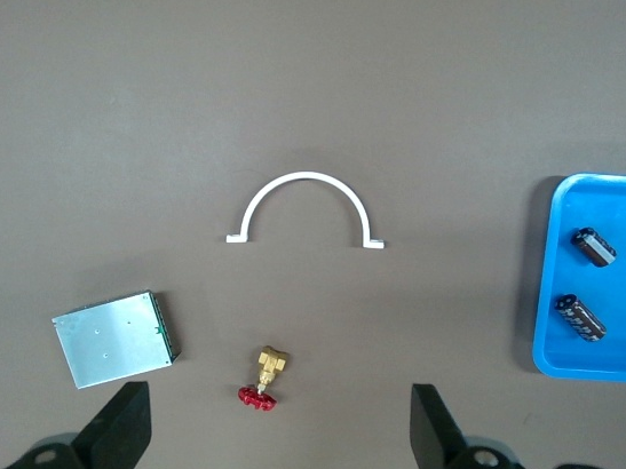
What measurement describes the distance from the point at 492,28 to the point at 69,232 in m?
0.600

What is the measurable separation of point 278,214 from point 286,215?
0.010 meters

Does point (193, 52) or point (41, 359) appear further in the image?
point (41, 359)

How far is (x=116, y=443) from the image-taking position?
124 millimetres

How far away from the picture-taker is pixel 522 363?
59.8cm

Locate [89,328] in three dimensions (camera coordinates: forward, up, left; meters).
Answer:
(0.553, -0.119, 0.282)

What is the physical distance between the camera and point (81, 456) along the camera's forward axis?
112 millimetres

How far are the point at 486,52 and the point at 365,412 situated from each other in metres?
0.496

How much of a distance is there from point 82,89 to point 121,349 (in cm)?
33.3

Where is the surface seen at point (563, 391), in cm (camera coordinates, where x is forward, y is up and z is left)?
(60.3, -21.5, -34.3)

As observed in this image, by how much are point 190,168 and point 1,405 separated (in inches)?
16.57

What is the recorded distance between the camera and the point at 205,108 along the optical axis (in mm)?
560

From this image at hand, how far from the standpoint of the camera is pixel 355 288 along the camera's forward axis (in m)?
0.586

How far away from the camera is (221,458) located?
1.997 feet

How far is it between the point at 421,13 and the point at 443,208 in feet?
0.802

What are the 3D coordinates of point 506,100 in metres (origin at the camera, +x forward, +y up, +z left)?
(0.562, 0.170, -0.244)

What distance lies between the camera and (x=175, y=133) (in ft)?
1.848

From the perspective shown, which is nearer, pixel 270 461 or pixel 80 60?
pixel 80 60

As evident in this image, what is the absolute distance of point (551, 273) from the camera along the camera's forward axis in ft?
1.814

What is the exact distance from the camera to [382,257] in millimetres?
582
